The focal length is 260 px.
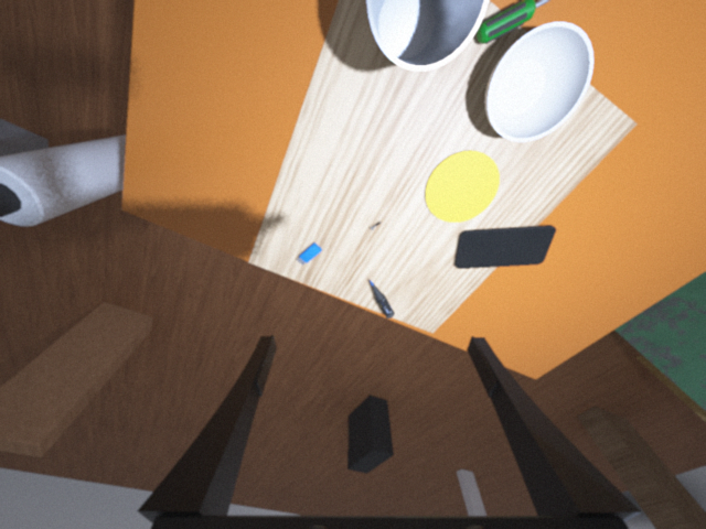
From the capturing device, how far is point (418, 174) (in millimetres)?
352

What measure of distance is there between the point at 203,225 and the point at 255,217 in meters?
0.082

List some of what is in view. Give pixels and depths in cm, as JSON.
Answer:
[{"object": "cup", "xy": [424, 29], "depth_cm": 26.8}, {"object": "plug", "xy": [309, 254], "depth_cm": 41.1}, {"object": "screwdriver", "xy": [507, 20], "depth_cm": 25.4}, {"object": "marker", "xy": [383, 302], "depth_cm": 45.4}, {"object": "coaster", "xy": [462, 186], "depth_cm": 35.7}, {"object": "phone", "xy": [503, 247], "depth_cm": 40.5}]

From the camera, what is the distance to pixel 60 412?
1027mm

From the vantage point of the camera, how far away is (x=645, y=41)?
0.277m

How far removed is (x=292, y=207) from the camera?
378 mm

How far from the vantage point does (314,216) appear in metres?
0.385

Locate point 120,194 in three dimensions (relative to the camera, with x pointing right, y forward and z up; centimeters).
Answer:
(-98.5, 109.7, 29.7)

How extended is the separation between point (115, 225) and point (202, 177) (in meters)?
1.199

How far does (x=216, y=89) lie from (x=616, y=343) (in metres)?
2.341

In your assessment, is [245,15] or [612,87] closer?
[245,15]

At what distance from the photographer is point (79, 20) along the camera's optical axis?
79.9 centimetres

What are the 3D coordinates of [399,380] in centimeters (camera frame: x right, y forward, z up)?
(33.2, 183.0, -82.4)

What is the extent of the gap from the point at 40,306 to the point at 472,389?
274.6 centimetres

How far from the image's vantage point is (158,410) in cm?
204.1

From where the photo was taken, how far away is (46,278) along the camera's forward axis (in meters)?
1.336

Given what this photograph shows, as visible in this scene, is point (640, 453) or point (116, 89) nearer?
point (116, 89)

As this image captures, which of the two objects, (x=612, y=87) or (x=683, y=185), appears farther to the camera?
(x=683, y=185)
